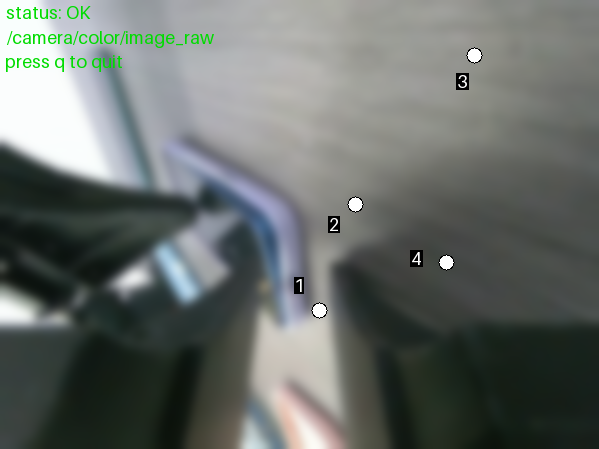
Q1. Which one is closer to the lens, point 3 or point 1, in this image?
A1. point 3

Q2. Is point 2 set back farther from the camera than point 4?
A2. yes

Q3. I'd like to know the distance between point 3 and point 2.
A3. 0.061 m

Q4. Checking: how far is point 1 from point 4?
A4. 0.091 m

